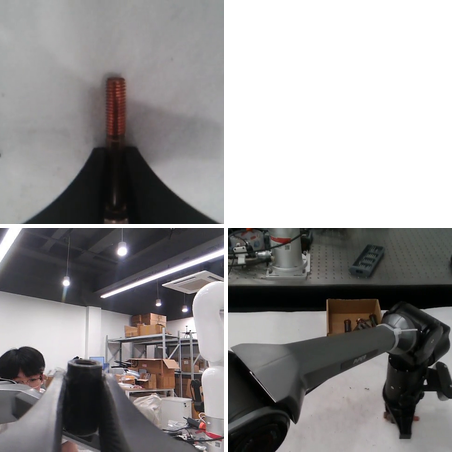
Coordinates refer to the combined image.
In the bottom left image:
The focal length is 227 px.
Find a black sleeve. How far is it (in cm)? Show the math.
Location: (81, 401)
Opposite edges: (81, 435), (85, 359)
Size in the image = √((85 − 81)² + (435 − 359)²) = 76 px
Actual size ≈ 3.7 cm
Distance from the camera = focal length × actual size / size in the image = 227 × 3.7 / 76 = 11.1 cm
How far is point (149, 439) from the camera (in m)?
0.070
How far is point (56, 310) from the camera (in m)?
4.402
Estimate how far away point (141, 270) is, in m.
3.952
